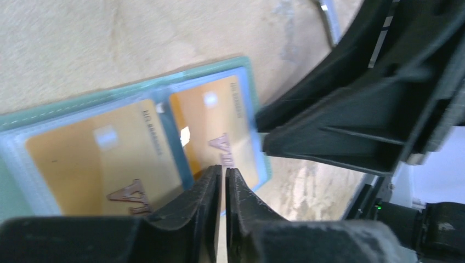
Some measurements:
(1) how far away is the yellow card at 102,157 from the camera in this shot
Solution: 12.0 centimetres
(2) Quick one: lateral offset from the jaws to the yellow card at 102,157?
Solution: left by 6.1 centimetres
